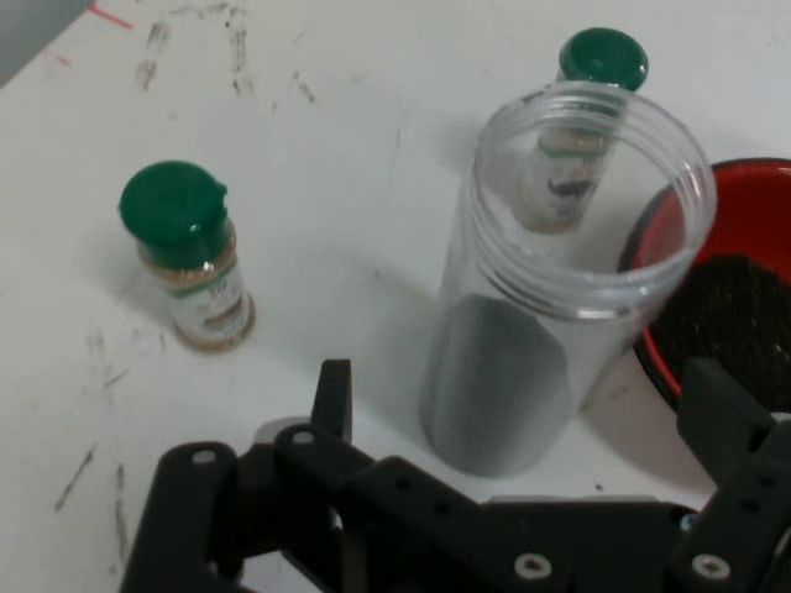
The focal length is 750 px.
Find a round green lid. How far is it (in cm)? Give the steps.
Pixel: (606, 56)
Opposite edges: (562, 49), (648, 64)
Apparent size = √((648 − 562)² + (64 − 49)²) = 87 px
Real size ≈ 3.6 cm
Distance = focal length × real size / apparent size = 750 × 3.6 / 87 = 31.0 cm
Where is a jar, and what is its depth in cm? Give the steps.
Pixel: (541, 311)
Opposite edges: (454, 227), (637, 333)
Apparent size = √((637 − 454)² + (333 − 227)²) = 211 px
Real size ≈ 5.7 cm
Distance = focal length × real size / apparent size = 750 × 5.7 / 211 = 20.3 cm
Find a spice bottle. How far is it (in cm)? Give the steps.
Pixel: (174, 213)
Opposite edges: (152, 274), (235, 235)
Apparent size = √((235 − 152)² + (274 − 235)²) = 92 px
Real size ≈ 3.5 cm
Distance = focal length × real size / apparent size = 750 × 3.5 / 92 = 28.5 cm
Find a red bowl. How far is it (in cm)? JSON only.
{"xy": [750, 227], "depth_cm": 36.6}
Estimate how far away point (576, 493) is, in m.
0.332
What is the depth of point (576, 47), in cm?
31.5
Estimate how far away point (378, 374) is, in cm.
35.3
